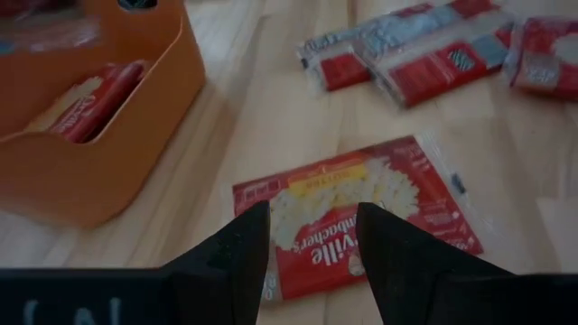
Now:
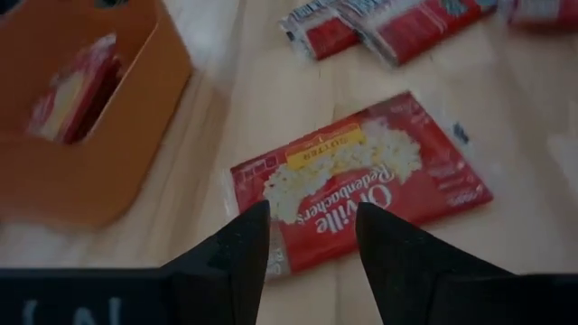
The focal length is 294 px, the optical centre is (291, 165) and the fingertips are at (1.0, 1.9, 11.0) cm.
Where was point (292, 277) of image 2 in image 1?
[283, 305]
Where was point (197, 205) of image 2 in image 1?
[194, 217]
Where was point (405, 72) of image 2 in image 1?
[411, 116]
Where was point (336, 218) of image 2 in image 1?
[332, 250]
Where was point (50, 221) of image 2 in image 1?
[43, 217]
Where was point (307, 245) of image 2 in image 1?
[300, 274]
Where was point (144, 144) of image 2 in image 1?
[149, 150]
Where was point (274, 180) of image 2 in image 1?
[274, 204]
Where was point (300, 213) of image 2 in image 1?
[297, 241]
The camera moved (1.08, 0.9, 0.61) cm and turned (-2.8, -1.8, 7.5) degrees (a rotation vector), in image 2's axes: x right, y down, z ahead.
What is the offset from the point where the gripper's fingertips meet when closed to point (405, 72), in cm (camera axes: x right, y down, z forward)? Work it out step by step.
Match in image 1: (411, 116)
Lens distortion: small
With the camera's turn undone = (411, 116) rotated by (2.8, 1.8, -7.5) degrees = (415, 84)
Parallax in y = 84 − 72 = 12 px
Pixels from centre = 84 − 165 = -81 px
Depth = (focal length × move down − pixels from centre × move ahead) ÷ parallax = (294 × 0.9 − (-81) × 0.61) ÷ 12 = (264.6 − (-49.41)) ÷ 12 = 314.01 ÷ 12 = 26.2 cm
Right of the camera = (x − centre x) × depth ÷ focal length = (405 − 291) × 26.2 ÷ 294 = 10.2 cm
Down from the camera = (y − centre y) × depth ÷ focal length = (72 − 165) × 26.2 ÷ 294 = -8.3 cm
Offset = (right, down, depth) − fingertips = (10.2, -8.3, 26.2) − (1.0, 1.9, 11.0) = (9.2, -10.2, 15.2) cm
Would the fingertips close on that exact spot? no
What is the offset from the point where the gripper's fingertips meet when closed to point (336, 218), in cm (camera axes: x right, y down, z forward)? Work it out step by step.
Match in image 1: (332, 250)
Lens distortion: small
With the camera's turn undone = (332, 250) rotated by (2.8, 1.8, -7.5) degrees = (351, 228)
Parallax in x = 351 − 336 = 15 px
Pixels from centre = 351 − 291 = 60 px
Depth = (focal length × move right − pixels from centre × move ahead) ÷ parallax = (294 × 1.08 − 60 × 0.61) ÷ 15 = (317.52 − 36.6) ÷ 15 = 280.92 ÷ 15 = 18.7 cm
Right of the camera = (x − centre x) × depth ÷ focal length = (336 − 291) × 18.7 ÷ 294 = 2.9 cm
Down from the camera = (y − centre y) × depth ÷ focal length = (218 − 165) × 18.7 ÷ 294 = 3.4 cm
Offset = (right, down, depth) − fingertips = (2.9, 3.4, 18.7) − (1.0, 1.9, 11.0) = (1.9, 1.5, 7.7) cm
Would the fingertips close on that exact spot? no
